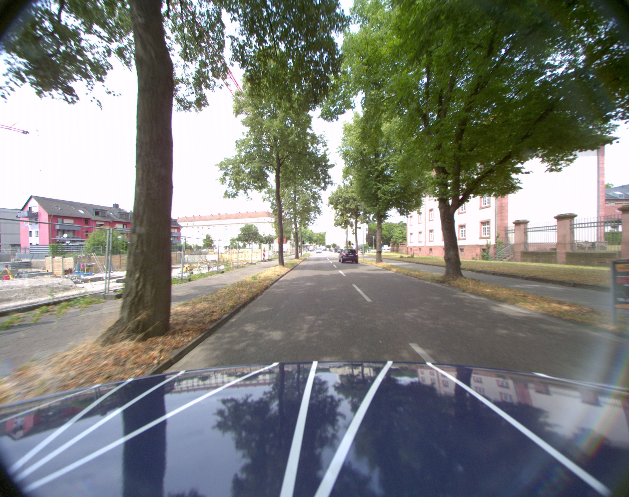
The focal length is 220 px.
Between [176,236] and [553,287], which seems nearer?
[553,287]

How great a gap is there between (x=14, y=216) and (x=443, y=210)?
102m

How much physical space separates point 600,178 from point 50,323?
3801cm

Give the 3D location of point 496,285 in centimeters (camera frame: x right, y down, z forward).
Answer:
(741, 142, 907)

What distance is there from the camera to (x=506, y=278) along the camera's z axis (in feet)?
35.1

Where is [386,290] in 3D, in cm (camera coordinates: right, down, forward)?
(276, 155, 860)

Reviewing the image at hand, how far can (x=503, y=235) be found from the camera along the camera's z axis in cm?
2157

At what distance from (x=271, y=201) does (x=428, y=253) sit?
86.6 feet

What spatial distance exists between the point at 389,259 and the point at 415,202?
872 centimetres

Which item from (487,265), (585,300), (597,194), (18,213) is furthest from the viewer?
(18,213)

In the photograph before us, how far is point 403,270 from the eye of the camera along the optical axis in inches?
607

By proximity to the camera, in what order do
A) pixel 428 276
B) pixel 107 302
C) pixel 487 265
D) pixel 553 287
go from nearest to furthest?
pixel 107 302 → pixel 553 287 → pixel 428 276 → pixel 487 265

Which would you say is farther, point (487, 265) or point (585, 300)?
point (487, 265)

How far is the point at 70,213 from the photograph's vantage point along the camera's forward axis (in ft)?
170

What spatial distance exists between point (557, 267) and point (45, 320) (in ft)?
78.0

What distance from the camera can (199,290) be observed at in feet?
27.5

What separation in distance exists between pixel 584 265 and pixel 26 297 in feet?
148

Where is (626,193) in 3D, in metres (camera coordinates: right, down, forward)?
(91.39, -16.81, 64.99)

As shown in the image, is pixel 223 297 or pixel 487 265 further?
pixel 487 265

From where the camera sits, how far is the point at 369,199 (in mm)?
22857

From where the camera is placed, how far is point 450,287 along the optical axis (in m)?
8.48

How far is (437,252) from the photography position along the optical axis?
33.5m

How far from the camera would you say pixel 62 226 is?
162ft
